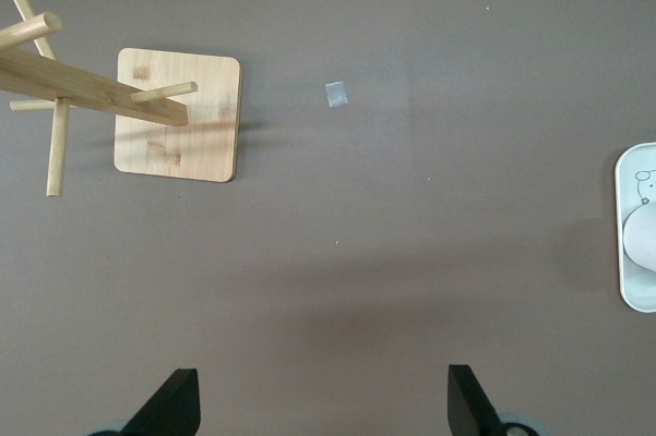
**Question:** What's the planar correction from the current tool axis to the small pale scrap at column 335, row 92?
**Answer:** 1.3 centimetres to the left and 19.0 centimetres up

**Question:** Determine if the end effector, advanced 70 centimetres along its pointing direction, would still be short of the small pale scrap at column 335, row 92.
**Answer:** no

